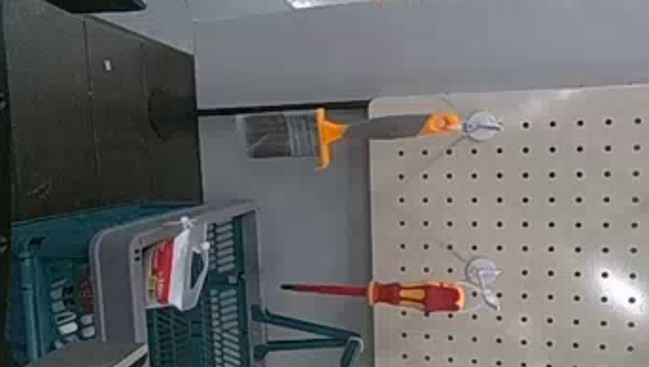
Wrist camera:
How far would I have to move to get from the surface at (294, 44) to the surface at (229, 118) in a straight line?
approx. 14 cm
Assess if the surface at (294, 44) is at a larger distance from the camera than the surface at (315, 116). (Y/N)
Y
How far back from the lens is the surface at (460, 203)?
approx. 48 cm
